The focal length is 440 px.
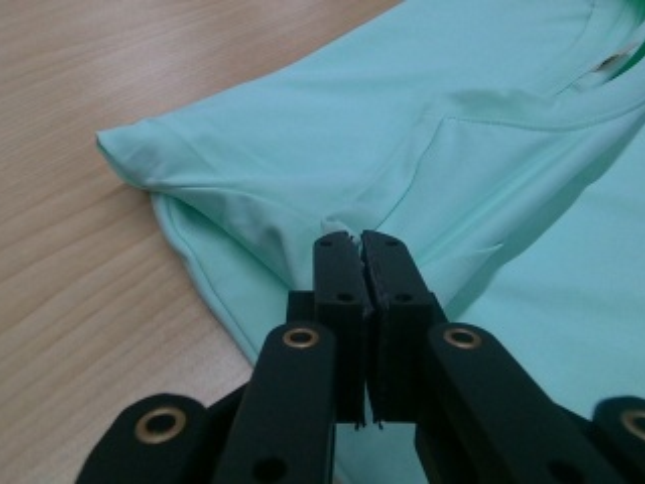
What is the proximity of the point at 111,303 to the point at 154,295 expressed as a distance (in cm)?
1.3

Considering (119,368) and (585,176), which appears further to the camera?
(585,176)

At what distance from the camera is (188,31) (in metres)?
0.22

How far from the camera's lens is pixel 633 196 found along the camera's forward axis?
0.15 m

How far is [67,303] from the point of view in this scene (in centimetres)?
13.9

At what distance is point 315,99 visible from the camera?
185 mm

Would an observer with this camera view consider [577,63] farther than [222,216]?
Yes

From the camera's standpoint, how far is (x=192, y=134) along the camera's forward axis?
160 millimetres

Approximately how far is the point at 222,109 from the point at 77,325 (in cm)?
9.6

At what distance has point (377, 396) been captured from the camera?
0.08m

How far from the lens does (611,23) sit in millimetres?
216

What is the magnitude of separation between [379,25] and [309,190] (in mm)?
115

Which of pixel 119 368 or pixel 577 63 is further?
pixel 577 63

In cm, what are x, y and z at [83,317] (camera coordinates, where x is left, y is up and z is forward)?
(7.5, -2.4, 13.6)

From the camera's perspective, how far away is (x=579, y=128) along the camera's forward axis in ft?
0.56

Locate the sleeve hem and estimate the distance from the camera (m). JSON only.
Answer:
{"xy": [134, 152], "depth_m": 0.146}

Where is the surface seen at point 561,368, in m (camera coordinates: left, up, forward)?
(-0.059, -0.031, 0.108)

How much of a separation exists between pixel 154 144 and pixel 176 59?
8.4 centimetres
